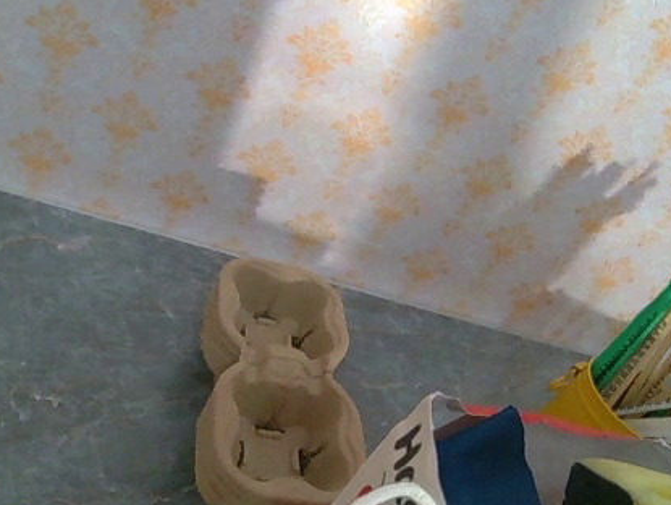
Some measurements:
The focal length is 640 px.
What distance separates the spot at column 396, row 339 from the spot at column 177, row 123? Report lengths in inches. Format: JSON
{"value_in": 12.3}
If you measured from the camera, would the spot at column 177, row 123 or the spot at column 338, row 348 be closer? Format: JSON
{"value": "spot at column 338, row 348"}
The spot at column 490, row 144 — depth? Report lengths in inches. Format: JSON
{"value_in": 25.3}
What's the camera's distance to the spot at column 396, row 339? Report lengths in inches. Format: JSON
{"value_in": 26.6}
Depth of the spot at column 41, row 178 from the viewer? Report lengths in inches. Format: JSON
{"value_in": 23.7}
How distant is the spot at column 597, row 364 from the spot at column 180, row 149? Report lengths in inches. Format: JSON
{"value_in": 16.9}
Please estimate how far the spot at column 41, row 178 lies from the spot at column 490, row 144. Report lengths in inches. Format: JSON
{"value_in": 17.5}
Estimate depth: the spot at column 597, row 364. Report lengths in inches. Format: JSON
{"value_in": 23.3}
